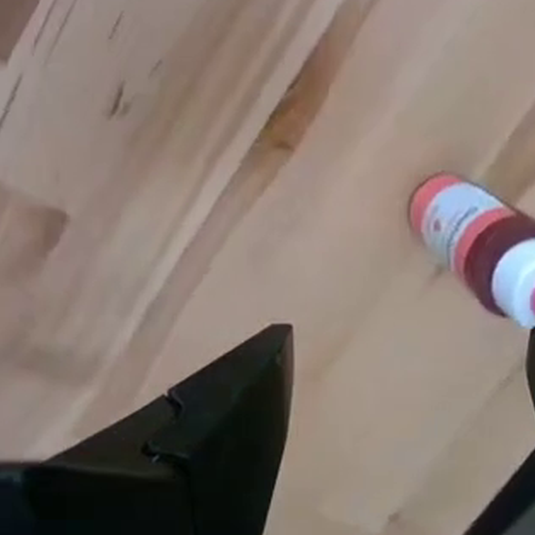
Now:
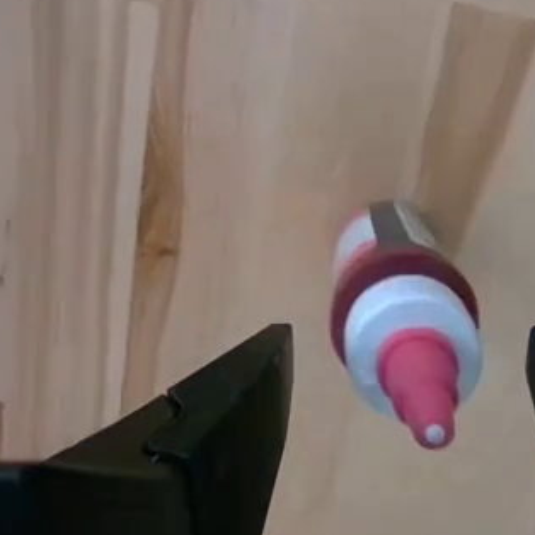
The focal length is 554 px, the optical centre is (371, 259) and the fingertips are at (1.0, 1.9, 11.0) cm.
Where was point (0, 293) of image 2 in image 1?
[119, 120]
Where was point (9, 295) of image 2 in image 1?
[126, 125]
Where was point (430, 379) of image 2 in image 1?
out of view
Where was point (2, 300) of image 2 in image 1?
[117, 127]
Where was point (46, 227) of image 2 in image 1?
[192, 82]
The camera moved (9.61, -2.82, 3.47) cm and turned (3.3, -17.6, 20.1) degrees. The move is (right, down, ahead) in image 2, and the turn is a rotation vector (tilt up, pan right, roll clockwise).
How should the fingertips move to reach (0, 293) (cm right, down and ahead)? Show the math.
In image 1: (119, 120)
Lens distortion: small
Corrected for the turn = (119, 120) rotated by (-3.3, 17.6, -20.1) degrees = (280, 222)
Parallax in x = 280 - 0 = 280 px
Pixels from centre = 280 - 371 = -91 px
Depth = (focal length · move right - pixels from centre · move ahead) / parallax = (554 · 9.61 - (-91) · 3.47) / 280 = (5323.94 - (-315.77)) / 280 = 5639.71 / 280 = 20.1 cm
Right of the camera ≈ -13.6 cm
Down from the camera ≈ 1.3 cm
From the fingertips = (right, down, depth) - fingertips = (-13.6, 1.3, 20.1) - (1.0, 1.9, 11.0) = (-14.6, -0.6, 9.1) cm
Would the fingertips close on that exact spot? no
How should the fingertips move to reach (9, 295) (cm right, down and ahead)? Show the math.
In image 1: (126, 125)
Lens distortion: small
Corrected for the turn = (126, 125) rotated by (-3.3, 17.6, -20.1) degrees = (286, 223)
Parallax in x = 286 - 9 = 277 px
Pixels from centre = 286 - 371 = -85 px
Depth = (focal length · move right - pixels from centre · move ahead) / parallax = (554 · 9.61 - (-85) · 3.47) / 277 = (5323.94 - (-294.95)) / 277 = 5618.89 / 277 = 20.3 cm
Right of the camera ≈ -13.4 cm
Down from the camera ≈ 1.4 cm
From the fingertips = (right, down, depth) - fingertips = (-13.4, 1.4, 20.3) - (1.0, 1.9, 11.0) = (-14.4, -0.5, 9.3) cm
Would the fingertips close on that exact spot? no
